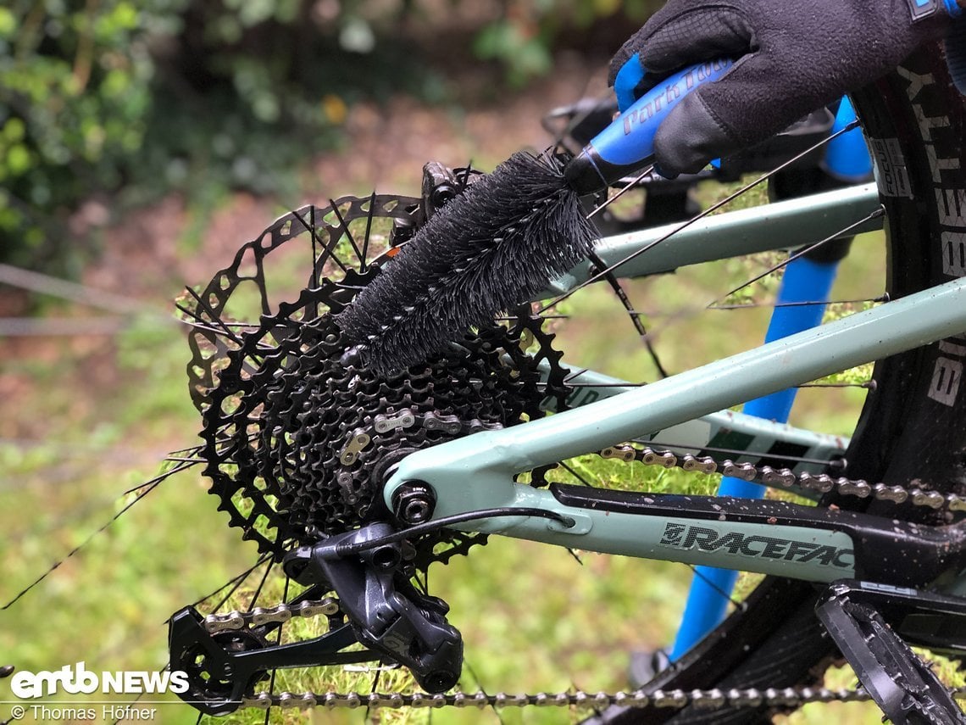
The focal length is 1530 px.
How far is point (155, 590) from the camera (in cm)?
138.0
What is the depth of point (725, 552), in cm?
85.7
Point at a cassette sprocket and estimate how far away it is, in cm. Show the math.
Position in the image: (330, 404)
Edge pixels: (197, 407), (551, 346)
Size in pixels = √((551 - 197)² + (407 - 346)²) = 359 px
Real size ≈ 19.8 cm
Depth = focal length · real size / size in pixels = 1530 · 19.8 / 359 = 84.4 cm
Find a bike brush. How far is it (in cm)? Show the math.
Position in the image: (502, 238)
Edge pixels: (347, 359), (727, 61)
Size in pixels = √((727 - 347)² + (359 - 61)²) = 483 px
Real size ≈ 24.4 cm
Depth = focal length · real size / size in pixels = 1530 · 24.4 / 483 = 77.3 cm
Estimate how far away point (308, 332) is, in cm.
82.1
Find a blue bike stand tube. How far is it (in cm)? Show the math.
Position in the image: (766, 407)
Edge pixels: (679, 656), (815, 262)
Size in pixels = √((815 - 679)² + (656 - 262)²) = 417 px
Real size ≈ 28.5 cm
Depth = focal length · real size / size in pixels = 1530 · 28.5 / 417 = 104.6 cm
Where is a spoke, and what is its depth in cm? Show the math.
Position in the image: (699, 216)
Edge pixels: (537, 312), (856, 121)
Size in pixels = √((856 - 537)² + (312 - 121)²) = 372 px
Real size ≈ 21.9 cm
Depth = focal length · real size / size in pixels = 1530 · 21.9 / 372 = 90.1 cm
